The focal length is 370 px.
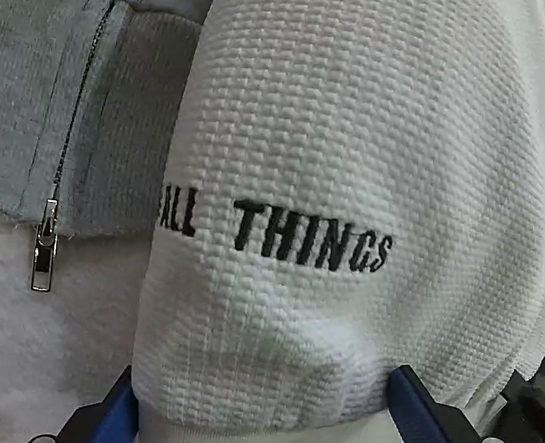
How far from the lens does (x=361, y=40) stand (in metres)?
0.073

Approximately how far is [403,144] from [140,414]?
0.102 meters

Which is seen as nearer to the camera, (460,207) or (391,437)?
(460,207)

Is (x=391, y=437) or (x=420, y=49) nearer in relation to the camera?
(x=420, y=49)

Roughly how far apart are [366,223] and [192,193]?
39mm

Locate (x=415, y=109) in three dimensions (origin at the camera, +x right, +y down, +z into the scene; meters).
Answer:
(0.033, -0.027, 0.078)

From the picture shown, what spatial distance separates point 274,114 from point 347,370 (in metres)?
0.067

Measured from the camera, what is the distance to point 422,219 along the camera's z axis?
88 mm

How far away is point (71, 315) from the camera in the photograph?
0.106 meters

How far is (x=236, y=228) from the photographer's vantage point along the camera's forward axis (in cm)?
7.5

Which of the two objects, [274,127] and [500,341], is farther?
[500,341]

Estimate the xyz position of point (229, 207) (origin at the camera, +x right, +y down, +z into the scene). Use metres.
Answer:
(-0.009, -0.003, 0.075)

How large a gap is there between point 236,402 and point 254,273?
0.036 metres

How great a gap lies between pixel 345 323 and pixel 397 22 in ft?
0.245

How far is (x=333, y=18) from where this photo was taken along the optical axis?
7.2cm

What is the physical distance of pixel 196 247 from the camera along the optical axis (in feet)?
0.249

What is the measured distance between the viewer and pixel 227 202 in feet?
0.248

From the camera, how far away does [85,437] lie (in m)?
0.067

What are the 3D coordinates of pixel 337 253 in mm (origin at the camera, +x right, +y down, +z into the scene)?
(14, 7, 80)

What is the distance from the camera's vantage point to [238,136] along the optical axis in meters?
0.075

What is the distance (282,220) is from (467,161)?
0.178 ft
